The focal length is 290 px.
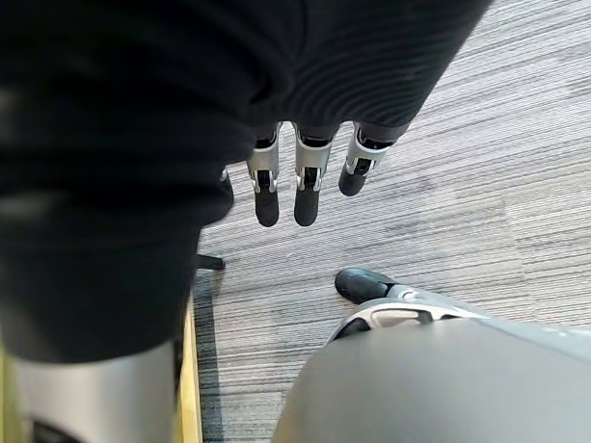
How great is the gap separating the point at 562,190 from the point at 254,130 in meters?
0.58

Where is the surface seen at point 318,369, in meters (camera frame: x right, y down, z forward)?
(0.008, 0.050, 0.096)

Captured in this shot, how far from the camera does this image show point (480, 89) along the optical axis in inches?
20.69

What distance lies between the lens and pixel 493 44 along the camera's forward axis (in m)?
0.53

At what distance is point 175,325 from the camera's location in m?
0.06

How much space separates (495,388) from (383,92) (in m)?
0.10

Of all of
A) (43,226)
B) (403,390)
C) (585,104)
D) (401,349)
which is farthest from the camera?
(585,104)

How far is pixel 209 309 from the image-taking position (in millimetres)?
629

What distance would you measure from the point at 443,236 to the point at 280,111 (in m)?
0.51

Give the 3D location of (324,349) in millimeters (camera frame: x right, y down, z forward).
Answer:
(12, 53, 119)

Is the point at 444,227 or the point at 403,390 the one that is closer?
the point at 403,390

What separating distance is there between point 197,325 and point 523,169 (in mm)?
687

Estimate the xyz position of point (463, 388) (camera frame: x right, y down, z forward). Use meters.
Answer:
(0.056, 0.056, 0.096)

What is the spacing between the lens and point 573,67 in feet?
1.58

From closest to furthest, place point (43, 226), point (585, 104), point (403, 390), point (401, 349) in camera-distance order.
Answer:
point (43, 226)
point (403, 390)
point (401, 349)
point (585, 104)

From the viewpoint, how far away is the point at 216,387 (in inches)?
23.25

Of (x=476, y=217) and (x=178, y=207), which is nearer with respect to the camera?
(x=178, y=207)

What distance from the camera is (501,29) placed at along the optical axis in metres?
0.53

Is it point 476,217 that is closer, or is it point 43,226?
point 43,226

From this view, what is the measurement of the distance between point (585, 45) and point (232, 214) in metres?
0.71

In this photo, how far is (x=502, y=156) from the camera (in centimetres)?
49.4

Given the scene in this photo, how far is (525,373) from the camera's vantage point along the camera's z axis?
0.10 meters

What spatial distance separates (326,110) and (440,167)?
1.709 feet
